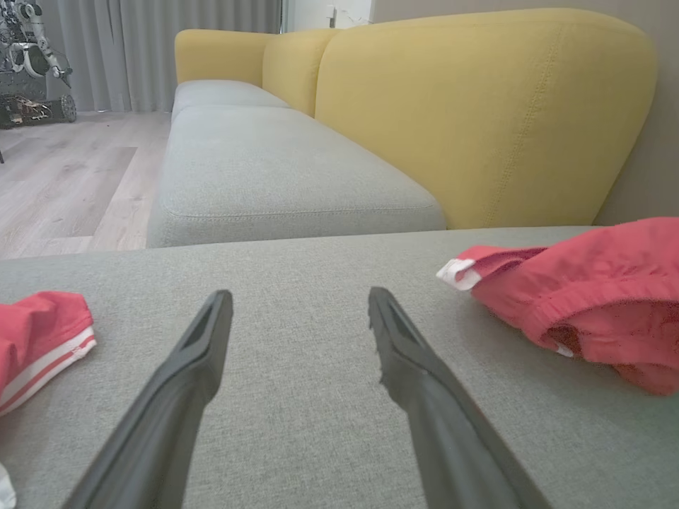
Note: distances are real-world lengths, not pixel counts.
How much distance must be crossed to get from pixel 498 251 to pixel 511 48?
56.4cm

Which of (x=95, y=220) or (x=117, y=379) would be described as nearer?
(x=117, y=379)

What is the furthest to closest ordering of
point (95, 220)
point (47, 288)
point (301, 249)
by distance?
point (95, 220), point (301, 249), point (47, 288)

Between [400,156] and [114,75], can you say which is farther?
[114,75]

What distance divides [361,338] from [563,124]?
57.8 centimetres

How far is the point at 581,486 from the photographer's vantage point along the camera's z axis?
190mm

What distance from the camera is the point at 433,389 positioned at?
7.2 cm

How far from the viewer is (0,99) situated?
2139mm

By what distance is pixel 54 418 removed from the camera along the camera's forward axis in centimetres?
17.2

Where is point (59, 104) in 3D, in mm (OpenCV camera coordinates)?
(-2151, -1169, 2424)

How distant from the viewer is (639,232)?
0.23m

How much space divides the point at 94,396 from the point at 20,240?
1.19 m

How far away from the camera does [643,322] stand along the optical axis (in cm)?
21.9

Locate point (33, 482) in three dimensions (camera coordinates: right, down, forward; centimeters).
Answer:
(-15.1, 11.3, 14.4)

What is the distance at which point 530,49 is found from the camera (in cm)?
60.5

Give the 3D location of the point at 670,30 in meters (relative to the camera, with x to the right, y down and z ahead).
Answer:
(0.603, -0.408, 0.669)

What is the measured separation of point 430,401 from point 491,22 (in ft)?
2.74

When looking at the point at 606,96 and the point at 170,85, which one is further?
the point at 170,85

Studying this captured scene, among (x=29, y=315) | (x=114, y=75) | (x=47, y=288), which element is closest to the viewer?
(x=29, y=315)

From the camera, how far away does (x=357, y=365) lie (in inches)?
9.39

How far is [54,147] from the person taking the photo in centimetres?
188.3

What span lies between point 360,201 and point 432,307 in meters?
0.36

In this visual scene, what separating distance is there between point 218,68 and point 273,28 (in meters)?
1.10
